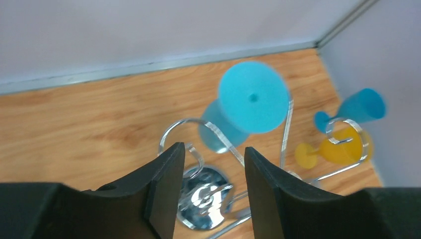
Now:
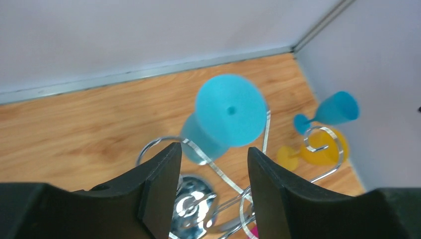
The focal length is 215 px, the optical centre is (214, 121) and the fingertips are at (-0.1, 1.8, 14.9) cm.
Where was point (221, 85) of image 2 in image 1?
[245, 72]
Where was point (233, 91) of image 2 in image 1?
[256, 79]
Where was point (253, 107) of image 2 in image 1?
[276, 95]
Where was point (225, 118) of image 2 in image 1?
[247, 105]
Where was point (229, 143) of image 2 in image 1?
[250, 130]
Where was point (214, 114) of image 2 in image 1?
[236, 100]
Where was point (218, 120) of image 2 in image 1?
[240, 107]
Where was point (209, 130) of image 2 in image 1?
[230, 115]
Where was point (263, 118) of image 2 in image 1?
[285, 107]
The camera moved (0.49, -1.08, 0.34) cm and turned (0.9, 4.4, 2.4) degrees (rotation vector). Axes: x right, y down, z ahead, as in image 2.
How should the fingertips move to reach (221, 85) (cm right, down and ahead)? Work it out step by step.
Same point in image 1: (245, 72)
Lens distortion: small
Without the rotation = (245, 72) rotated by (-0.9, -4.4, -2.4) degrees = (226, 75)
Shift in y = 75 - 85 = -10 px
Pixels from centre = 75 - 121 = -46 px
Depth = (focal length * move down - pixels from centre * move ahead) / shift = (215 * (-1.08) - (-46) * 0.34) / (-10) = (-232.2 - (-15.64)) / (-10) = -216.56 / (-10) = 21.7 cm
Right of the camera = (x - centre x) * depth / focal length = (221 - 214) * 21.7 / 215 = 0.7 cm
Down from the camera = (y - centre y) * depth / focal length = (85 - 121) * 21.7 / 215 = -3.6 cm
From the fingertips = (right, down, depth) - fingertips = (0.7, -3.6, 21.7) - (-0.1, 1.8, 14.9) = (0.8, -5.4, 6.8) cm
Between the fingers? no
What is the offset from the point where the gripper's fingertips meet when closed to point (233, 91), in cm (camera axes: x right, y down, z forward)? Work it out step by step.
Same point in image 1: (256, 79)
Lens distortion: small
Without the rotation = (256, 79) rotated by (-0.9, -4.4, -2.4) degrees = (237, 82)
Shift in y = 82 - 91 = -9 px, too small to triangulate
Estimated depth: about 22.1 cm
Right of the camera = (x - centre x) * depth / focal length = (233 - 214) * 22.1 / 215 = 2.0 cm
Down from the camera = (y - centre y) * depth / focal length = (91 - 121) * 22.1 / 215 = -3.1 cm
From the fingertips = (right, down, depth) - fingertips = (2.0, -3.1, 22.1) - (-0.1, 1.8, 14.9) = (2.1, -4.9, 7.2) cm
Between the fingers? no
